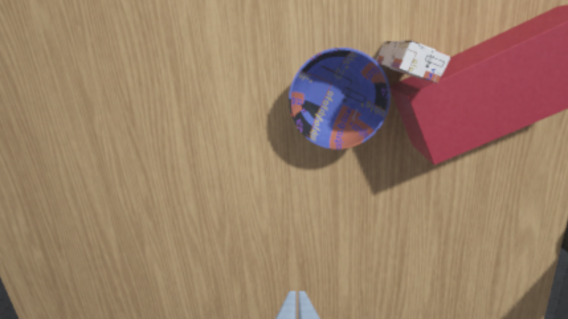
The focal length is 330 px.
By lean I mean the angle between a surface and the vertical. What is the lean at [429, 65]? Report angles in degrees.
around 90 deg

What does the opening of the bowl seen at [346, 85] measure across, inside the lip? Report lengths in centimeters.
around 10.6 cm

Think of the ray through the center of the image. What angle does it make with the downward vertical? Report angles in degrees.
around 20 deg

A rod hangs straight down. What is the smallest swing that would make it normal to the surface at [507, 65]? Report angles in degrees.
around 0 deg

